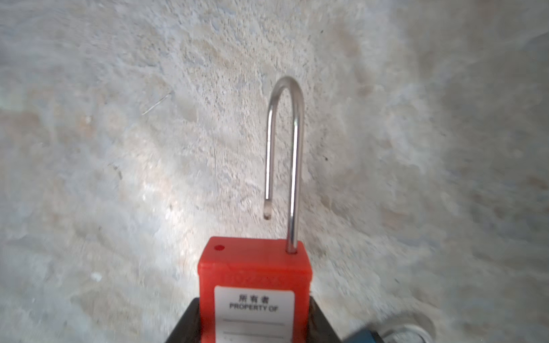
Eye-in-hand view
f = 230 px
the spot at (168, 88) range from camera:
6 inches
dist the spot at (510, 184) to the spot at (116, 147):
10 inches
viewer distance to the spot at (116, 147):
6 inches
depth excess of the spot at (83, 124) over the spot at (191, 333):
3 inches
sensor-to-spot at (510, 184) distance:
6 inches
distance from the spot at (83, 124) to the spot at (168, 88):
3 inches
